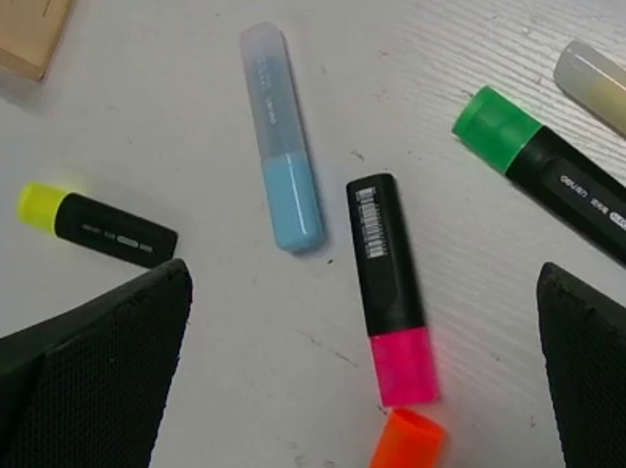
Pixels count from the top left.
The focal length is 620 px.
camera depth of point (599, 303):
11 centimeters
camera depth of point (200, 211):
35 centimeters
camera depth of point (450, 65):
29 centimeters
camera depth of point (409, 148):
29 centimeters
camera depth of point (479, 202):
28 centimeters
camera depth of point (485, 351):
27 centimeters
